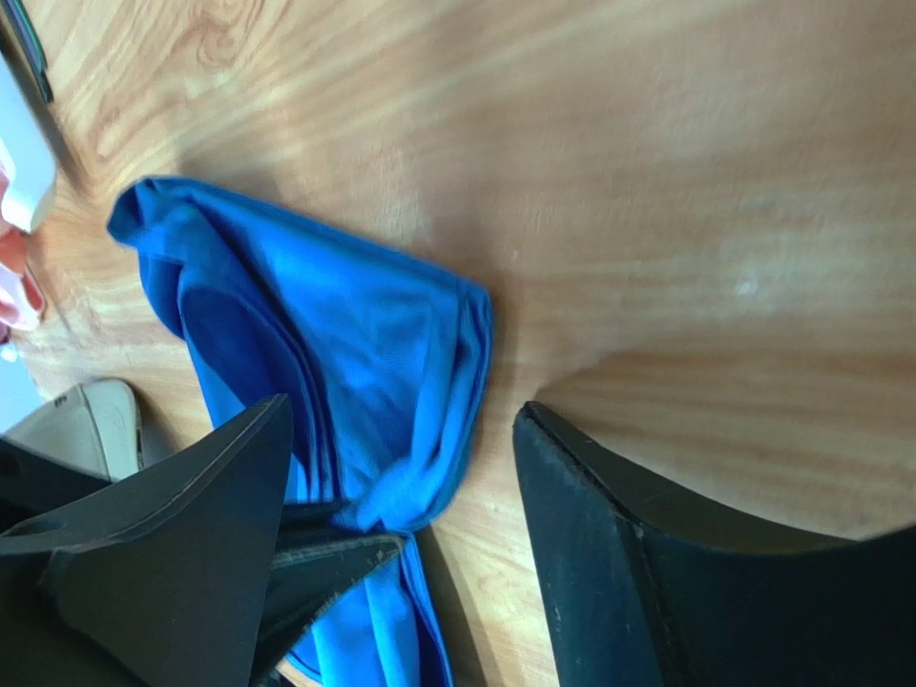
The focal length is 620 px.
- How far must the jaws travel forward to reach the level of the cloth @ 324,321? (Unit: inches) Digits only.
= 1.7
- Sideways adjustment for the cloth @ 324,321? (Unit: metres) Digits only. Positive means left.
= +0.025
